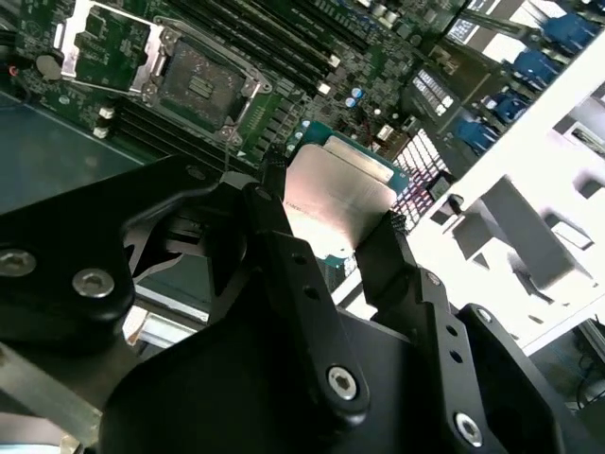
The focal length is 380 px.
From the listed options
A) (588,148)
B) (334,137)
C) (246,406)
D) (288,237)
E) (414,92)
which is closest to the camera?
(246,406)

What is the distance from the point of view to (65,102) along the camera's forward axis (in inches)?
12.80

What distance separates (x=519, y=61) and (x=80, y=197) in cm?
21.0

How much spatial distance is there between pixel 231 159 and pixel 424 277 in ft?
0.878

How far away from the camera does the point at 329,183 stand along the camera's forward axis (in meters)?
0.139

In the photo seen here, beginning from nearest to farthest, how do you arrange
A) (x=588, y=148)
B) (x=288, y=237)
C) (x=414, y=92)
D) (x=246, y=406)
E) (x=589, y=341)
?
(x=246, y=406)
(x=288, y=237)
(x=414, y=92)
(x=588, y=148)
(x=589, y=341)

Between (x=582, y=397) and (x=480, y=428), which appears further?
(x=582, y=397)

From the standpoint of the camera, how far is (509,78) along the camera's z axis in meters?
0.200

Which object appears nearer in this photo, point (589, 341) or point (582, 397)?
point (589, 341)

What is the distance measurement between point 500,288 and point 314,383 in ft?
1.554

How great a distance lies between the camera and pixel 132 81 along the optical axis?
304mm

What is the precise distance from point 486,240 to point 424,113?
17.4 cm

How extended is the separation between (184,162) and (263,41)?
0.731 feet

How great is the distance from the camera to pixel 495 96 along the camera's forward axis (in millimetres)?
205

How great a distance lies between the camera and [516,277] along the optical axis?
1.448 ft

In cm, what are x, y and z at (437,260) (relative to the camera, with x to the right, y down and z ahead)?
(16.0, 4.1, 43.9)

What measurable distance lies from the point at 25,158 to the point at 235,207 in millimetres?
254

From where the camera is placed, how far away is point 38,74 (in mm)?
309

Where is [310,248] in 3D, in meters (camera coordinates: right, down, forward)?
(0.002, 0.006, 0.093)

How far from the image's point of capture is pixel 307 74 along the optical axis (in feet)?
0.990

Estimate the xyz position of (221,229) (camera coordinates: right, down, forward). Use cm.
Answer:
(-2.2, 0.1, 10.5)

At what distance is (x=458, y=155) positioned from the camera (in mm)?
221

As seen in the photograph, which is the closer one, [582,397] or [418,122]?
[418,122]
